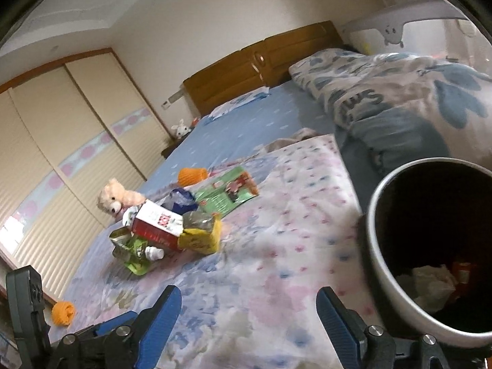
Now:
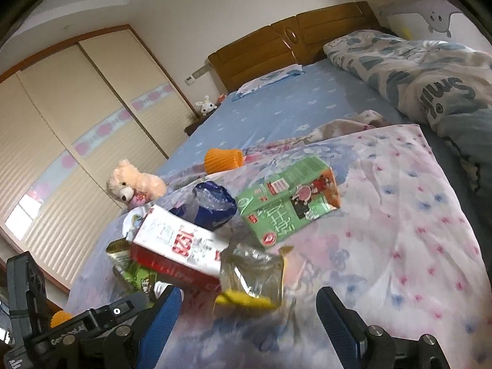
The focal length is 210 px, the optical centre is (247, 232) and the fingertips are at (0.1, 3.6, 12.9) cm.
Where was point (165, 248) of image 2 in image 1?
[153, 222]
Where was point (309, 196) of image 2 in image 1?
[237, 188]
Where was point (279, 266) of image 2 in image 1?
[214, 218]
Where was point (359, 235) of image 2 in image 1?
[266, 207]
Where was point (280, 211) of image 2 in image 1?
[219, 198]
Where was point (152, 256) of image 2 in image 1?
[146, 226]
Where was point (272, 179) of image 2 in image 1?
[215, 181]
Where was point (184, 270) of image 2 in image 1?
[164, 236]
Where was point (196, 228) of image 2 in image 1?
[172, 213]
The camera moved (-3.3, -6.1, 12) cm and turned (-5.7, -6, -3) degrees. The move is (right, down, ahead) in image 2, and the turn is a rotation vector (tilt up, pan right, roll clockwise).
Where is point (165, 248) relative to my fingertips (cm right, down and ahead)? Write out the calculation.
In image 1: (153, 222)
Lens distortion: small
Corrected for the turn = (153, 222) rotated by (5.7, 6, 3) degrees = (179, 197)
Disparity in y = 197 - 248 = -51 px
Pixels from centre = 197 - 232 = -35 px
Depth = (focal length * move down - pixels from centre * move ahead) / disparity = (210 * (-6.1) - (-35) * 12) / (-51) = (-1281 - (-420)) / (-51) = -861 / (-51) = 16.9 cm
Right of the camera: about -7.0 cm
Down from the camera: about 1.4 cm
From the fingertips = (right, down, depth) - fingertips = (-7.0, 1.4, 16.9) - (0.1, 3.6, 12.9) = (-7.1, -2.2, 4.0) cm
Between the fingers? no
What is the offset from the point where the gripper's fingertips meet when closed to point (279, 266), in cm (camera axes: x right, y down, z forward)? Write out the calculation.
In image 1: (214, 218)
Lens distortion: small
Corrected for the turn = (214, 218) rotated by (5.7, 6, 3) degrees = (237, 196)
Disparity in y = 196 - 266 = -70 px
Pixels from centre = 196 - 232 = -36 px
Depth = (focal length * move down - pixels from centre * move ahead) / disparity = (210 * (-6.1) - (-36) * 12) / (-70) = (-1281 - (-432)) / (-70) = -849 / (-70) = 12.1 cm
Right of the camera = (x - centre x) * depth / focal length = (279 - 247) * 12.1 / 210 = 1.8 cm
Down from the camera = (y - centre y) * depth / focal length = (266 - 232) * 12.1 / 210 = 2.0 cm
From the fingertips = (right, down, depth) - fingertips = (1.8, 2.0, 12.1) - (0.1, 3.6, 12.9) = (1.7, -1.6, -0.8) cm
Between the fingers? maybe
